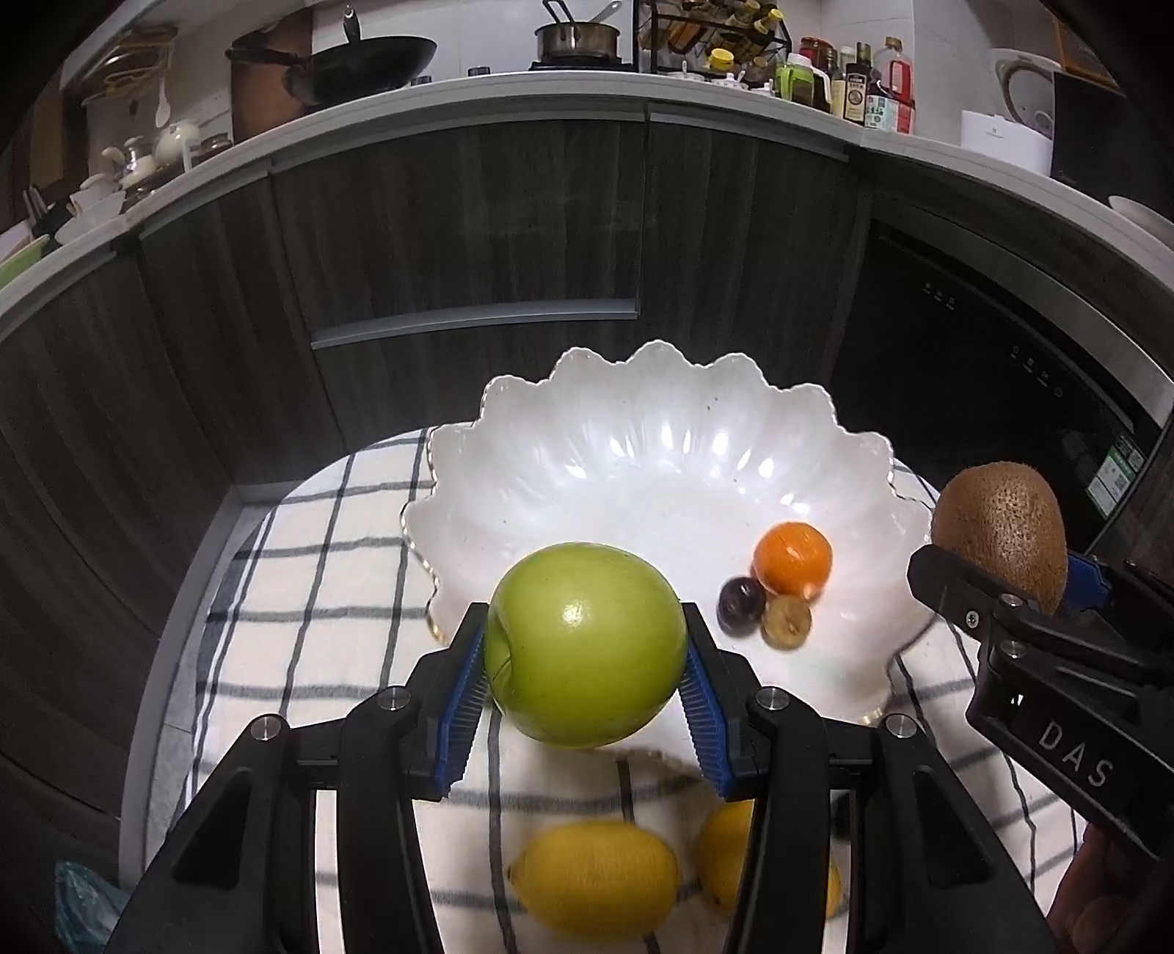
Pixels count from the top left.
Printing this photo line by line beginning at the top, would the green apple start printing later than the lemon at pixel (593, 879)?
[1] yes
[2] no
2

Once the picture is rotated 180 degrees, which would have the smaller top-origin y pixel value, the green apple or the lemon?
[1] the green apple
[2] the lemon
2

